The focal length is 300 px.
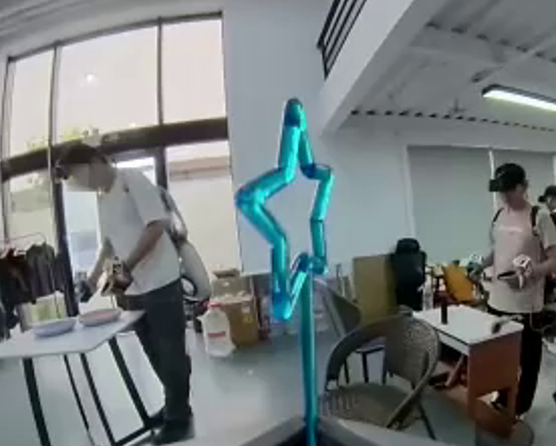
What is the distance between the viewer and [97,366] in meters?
2.75

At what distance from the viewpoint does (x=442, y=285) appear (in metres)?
3.50

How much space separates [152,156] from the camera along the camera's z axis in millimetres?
4169

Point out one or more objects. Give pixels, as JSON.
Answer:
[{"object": "star stick", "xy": [287, 225]}]

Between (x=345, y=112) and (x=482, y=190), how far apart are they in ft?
8.79

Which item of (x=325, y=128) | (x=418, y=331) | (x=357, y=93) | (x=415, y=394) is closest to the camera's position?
(x=415, y=394)

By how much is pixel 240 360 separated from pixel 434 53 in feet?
10.41

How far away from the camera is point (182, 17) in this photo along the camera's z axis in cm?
413.9

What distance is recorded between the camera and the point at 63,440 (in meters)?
1.48

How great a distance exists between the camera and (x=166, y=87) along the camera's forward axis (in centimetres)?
417.3

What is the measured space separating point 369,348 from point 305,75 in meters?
3.66

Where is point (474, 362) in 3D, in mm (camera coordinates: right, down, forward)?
(1020, 705, 1278)

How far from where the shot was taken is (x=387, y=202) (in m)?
4.04

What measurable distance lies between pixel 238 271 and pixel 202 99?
241.6 cm

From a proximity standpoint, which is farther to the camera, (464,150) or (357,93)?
(464,150)

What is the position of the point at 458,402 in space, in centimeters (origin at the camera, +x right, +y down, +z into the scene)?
(115.5, 113.8, 153.7)

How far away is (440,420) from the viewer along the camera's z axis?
4.245 feet

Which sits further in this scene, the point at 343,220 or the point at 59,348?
the point at 343,220
